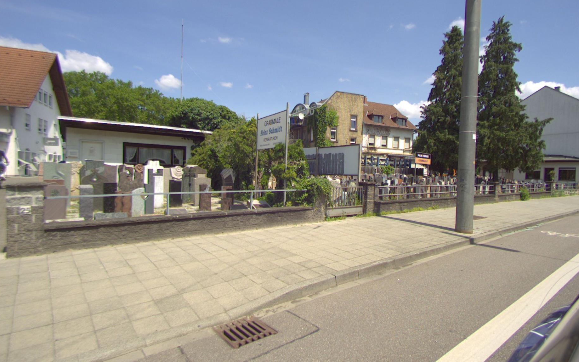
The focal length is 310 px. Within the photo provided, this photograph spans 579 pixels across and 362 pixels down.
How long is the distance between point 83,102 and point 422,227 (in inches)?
3193

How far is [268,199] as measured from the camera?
10.7 metres

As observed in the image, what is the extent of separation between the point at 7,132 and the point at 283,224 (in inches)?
1099

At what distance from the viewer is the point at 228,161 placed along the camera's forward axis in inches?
495

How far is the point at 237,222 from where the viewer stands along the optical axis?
678 cm

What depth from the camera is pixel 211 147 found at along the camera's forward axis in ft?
46.0

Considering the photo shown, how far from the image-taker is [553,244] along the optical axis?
23.3 ft

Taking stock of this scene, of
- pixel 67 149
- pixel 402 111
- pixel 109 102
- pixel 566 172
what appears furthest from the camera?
pixel 109 102

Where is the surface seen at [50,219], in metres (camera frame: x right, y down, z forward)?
(-4.13, 0.64, 5.40)

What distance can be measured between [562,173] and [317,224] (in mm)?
44183

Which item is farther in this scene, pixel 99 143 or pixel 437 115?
pixel 437 115

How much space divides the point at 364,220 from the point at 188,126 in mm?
12177

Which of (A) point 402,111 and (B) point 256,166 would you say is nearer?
(B) point 256,166

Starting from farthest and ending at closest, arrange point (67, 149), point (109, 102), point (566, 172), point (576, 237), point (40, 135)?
1. point (109, 102)
2. point (566, 172)
3. point (40, 135)
4. point (67, 149)
5. point (576, 237)

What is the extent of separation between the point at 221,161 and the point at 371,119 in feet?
121

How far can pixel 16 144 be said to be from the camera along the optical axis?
2499cm

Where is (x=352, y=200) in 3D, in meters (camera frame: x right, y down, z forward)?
(1.93, 0.56, 9.50)

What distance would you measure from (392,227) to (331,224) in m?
1.55

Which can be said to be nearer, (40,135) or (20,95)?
(20,95)

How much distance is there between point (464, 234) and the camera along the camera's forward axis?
7593 mm

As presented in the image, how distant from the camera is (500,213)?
11.8 m

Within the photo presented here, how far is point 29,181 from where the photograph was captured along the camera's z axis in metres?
4.61

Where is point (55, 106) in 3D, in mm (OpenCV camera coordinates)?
(-24623, -7576, 32744)
